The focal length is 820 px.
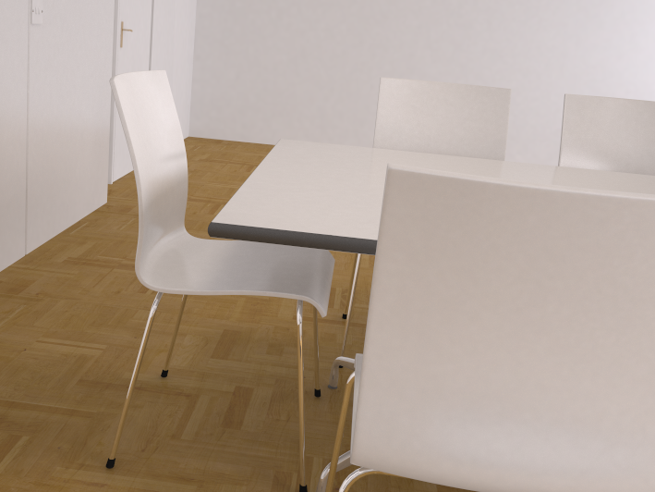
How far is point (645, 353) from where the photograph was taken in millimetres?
1124

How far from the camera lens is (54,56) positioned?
3613 mm

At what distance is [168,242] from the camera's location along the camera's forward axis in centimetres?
223

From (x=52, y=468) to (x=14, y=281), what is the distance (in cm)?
143

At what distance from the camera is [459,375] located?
1152 millimetres

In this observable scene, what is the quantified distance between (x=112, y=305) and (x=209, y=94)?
15.2 feet

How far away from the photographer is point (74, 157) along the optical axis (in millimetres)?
4024

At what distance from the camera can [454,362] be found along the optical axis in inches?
45.2

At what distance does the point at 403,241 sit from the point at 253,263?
3.53 feet

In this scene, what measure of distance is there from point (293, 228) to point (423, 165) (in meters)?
0.97

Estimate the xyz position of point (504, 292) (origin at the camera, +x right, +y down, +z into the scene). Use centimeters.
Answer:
(23, 6, 108)

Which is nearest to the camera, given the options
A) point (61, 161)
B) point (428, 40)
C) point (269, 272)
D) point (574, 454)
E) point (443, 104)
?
point (574, 454)

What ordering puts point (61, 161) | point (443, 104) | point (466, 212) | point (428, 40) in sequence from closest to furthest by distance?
point (466, 212) < point (443, 104) < point (61, 161) < point (428, 40)

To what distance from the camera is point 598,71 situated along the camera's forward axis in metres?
7.19

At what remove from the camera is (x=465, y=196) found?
1012mm

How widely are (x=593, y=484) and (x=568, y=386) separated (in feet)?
0.49

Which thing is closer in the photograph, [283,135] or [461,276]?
[461,276]

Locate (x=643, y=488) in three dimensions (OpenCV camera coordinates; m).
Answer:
(0.44, 0.34, 1.19)

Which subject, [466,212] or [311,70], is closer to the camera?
[466,212]

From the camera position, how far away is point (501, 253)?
1050 mm

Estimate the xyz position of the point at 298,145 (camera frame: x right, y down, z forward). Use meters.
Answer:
(-0.09, -0.31, 2.54)

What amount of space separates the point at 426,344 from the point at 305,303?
2.18m

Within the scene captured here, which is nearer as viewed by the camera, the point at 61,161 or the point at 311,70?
the point at 61,161
